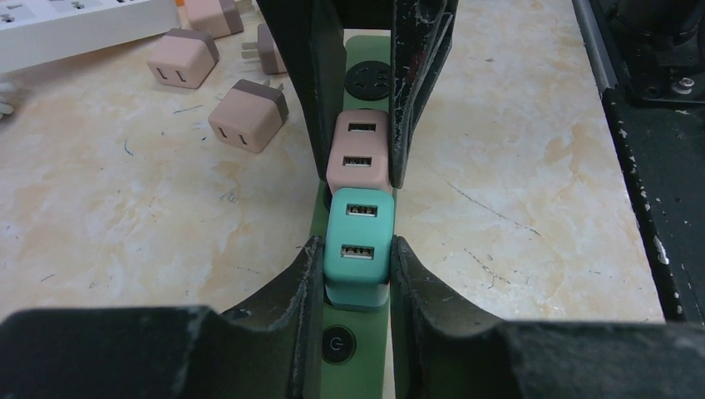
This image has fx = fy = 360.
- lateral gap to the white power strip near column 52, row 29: Left by 24.7 centimetres.
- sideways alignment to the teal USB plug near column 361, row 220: Right by 0.1 centimetres.
